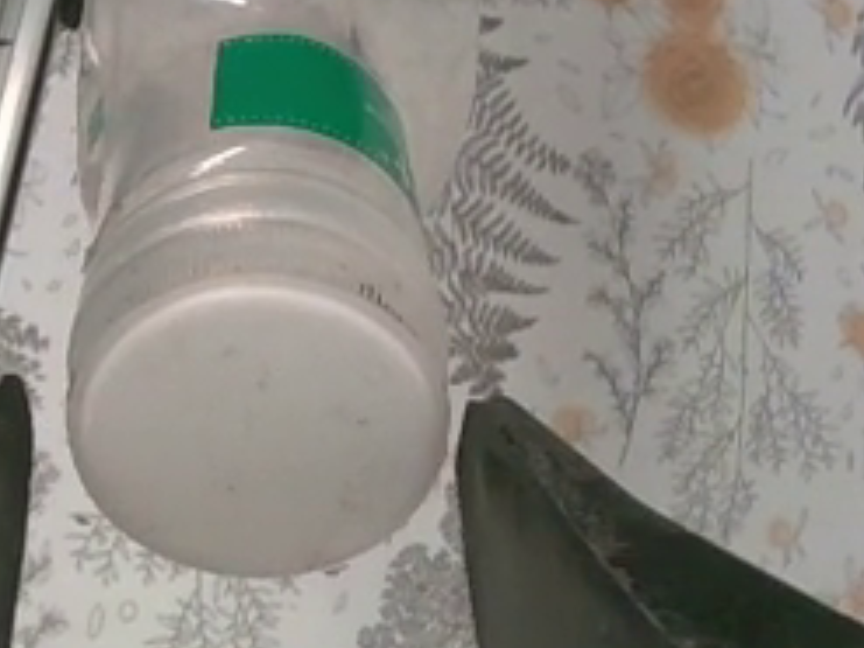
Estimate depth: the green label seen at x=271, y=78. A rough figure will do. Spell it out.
seventeen centimetres
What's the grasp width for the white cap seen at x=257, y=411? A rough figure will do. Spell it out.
four centimetres
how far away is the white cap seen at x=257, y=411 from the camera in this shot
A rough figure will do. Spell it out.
fourteen centimetres
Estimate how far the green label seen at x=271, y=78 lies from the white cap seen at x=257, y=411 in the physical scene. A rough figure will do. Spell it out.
five centimetres
